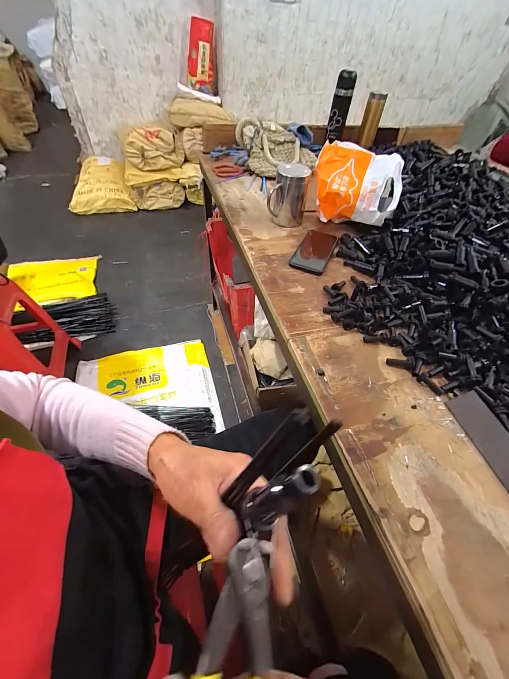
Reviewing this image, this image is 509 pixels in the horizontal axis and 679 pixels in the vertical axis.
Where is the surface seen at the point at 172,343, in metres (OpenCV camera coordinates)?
(-0.408, 0.019, 1.365)

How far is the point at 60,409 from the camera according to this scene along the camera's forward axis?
0.318 meters

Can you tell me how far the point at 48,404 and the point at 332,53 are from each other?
106.92 inches

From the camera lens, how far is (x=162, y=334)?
1.393 metres

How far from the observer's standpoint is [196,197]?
2.071m

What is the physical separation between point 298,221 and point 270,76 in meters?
2.073

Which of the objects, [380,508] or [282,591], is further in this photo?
[380,508]

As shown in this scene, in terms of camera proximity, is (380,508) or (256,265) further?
(256,265)

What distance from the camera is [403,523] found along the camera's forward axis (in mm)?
295

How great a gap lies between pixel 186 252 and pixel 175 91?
111.8 cm

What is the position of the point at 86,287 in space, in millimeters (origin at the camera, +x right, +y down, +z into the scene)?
(-925, -288, 1513)

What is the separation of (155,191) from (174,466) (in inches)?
87.02

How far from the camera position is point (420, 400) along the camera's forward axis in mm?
391

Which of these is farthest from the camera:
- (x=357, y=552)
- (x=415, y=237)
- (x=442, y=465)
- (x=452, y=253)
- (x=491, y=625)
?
(x=357, y=552)

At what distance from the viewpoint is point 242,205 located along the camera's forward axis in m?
0.740

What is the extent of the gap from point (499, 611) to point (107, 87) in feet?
9.393

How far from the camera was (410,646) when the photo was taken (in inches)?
26.47

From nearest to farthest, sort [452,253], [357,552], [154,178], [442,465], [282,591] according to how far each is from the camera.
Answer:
[282,591] → [442,465] → [452,253] → [357,552] → [154,178]

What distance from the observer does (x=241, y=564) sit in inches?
6.51

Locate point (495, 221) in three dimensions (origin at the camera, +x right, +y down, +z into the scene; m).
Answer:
(0.548, -0.268, 0.623)

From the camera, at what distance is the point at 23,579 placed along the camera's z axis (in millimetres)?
163

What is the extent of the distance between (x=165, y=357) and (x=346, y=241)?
3.147 feet

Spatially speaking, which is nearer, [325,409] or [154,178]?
[325,409]
